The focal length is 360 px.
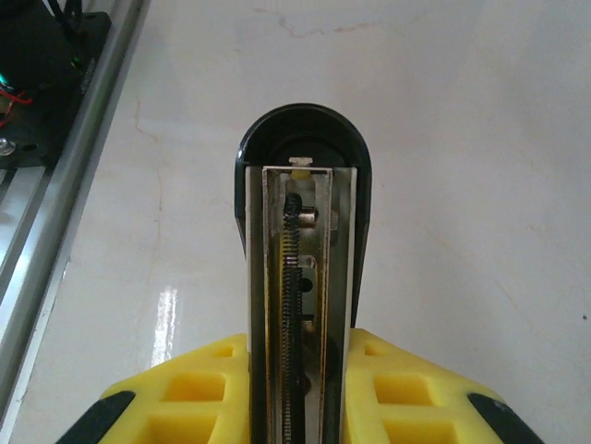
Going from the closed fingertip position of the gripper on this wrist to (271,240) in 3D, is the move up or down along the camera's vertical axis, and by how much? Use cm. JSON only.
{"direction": "up", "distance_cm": 3.0}

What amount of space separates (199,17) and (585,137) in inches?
13.82

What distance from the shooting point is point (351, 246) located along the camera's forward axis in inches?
2.80

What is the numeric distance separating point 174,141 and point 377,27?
213mm

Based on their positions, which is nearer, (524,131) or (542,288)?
(542,288)

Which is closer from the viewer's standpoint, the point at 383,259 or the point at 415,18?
the point at 383,259

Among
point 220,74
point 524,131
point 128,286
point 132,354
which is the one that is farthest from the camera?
point 220,74

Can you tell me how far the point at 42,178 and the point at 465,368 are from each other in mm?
299

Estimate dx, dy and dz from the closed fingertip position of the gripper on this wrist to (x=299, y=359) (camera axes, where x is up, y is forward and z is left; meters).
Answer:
(0.006, -0.022, 0.000)

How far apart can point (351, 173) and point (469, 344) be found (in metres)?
0.148

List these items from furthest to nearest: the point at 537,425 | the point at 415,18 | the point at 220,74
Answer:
the point at 415,18
the point at 220,74
the point at 537,425

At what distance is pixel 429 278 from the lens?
0.198m

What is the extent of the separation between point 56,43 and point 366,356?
34.0cm

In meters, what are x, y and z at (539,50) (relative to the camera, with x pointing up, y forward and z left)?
(0.142, 0.297, -0.203)

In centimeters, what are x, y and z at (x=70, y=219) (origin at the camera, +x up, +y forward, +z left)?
(0.2, 24.1, 14.9)

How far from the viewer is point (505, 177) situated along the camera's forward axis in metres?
0.231

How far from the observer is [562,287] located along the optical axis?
19.0 cm

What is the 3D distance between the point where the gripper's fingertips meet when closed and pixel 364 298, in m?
0.107

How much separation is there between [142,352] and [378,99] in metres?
0.235

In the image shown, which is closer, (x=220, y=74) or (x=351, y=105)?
(x=351, y=105)

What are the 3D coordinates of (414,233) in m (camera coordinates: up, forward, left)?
(-0.007, 0.214, -0.071)

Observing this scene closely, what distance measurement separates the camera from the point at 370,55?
310mm

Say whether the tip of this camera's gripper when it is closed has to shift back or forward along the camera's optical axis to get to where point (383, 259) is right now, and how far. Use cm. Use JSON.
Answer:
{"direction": "forward", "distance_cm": 11.2}

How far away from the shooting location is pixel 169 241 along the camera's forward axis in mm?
223

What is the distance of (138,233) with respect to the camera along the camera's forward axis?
0.228 m

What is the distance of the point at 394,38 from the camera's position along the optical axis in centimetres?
32.1

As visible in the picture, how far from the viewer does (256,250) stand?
0.072 m
